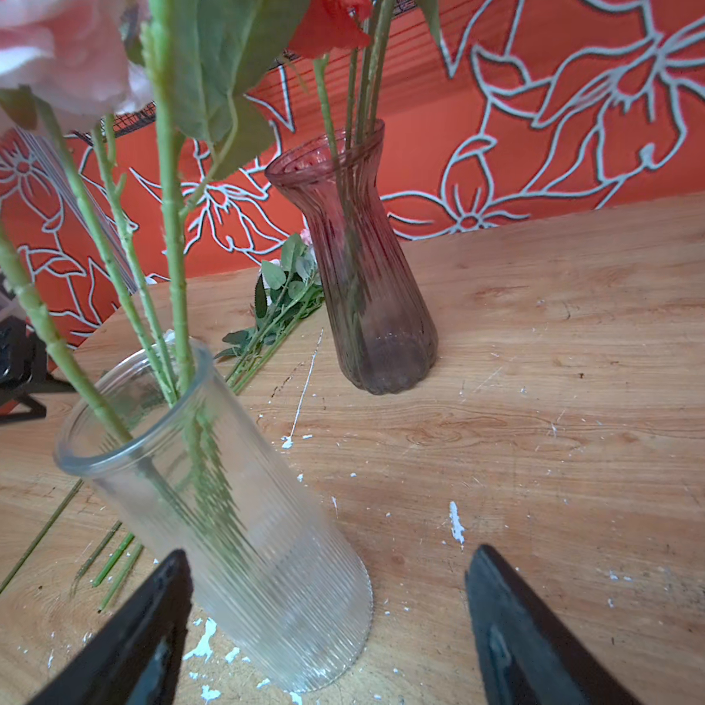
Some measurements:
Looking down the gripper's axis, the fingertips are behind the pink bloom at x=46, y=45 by 0.065 meters.
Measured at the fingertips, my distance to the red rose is 0.181 meters.
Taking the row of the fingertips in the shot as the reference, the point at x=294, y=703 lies below it.
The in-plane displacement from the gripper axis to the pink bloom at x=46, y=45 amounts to 0.074 meters left and 0.106 meters up.
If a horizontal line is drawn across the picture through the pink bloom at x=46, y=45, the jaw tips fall below it.
